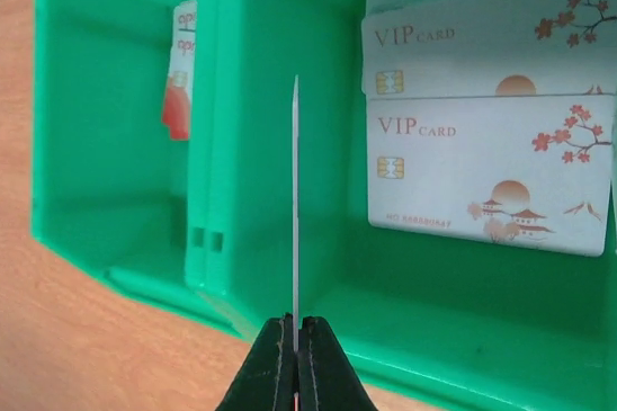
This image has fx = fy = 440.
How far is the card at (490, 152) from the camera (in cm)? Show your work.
Real span: about 5.2 cm
Edges: (490, 98), (490, 241)
Span in pixels = 241 - 98 = 143 px
Distance from the camera = focal length * real span / span in pixels = 440 * 5.2 / 143 = 16.0 cm
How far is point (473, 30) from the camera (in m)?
0.158
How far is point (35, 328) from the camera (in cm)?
37.5
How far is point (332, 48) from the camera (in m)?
0.178
